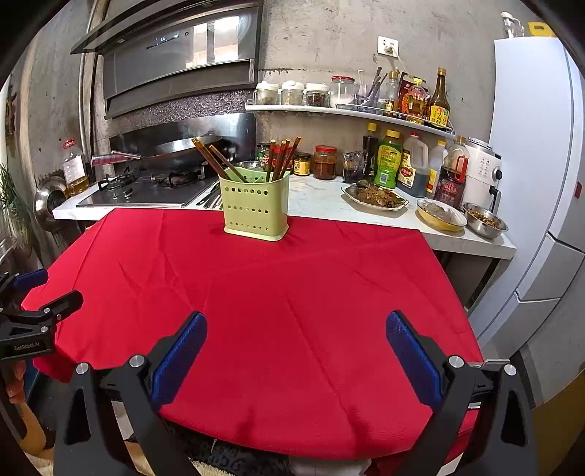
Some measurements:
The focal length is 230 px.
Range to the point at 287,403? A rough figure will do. 0.21 m
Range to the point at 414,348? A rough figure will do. 0.08 m
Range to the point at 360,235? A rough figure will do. 0.51 m
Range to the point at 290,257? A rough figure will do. 0.44 m
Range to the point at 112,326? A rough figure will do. 0.26 m
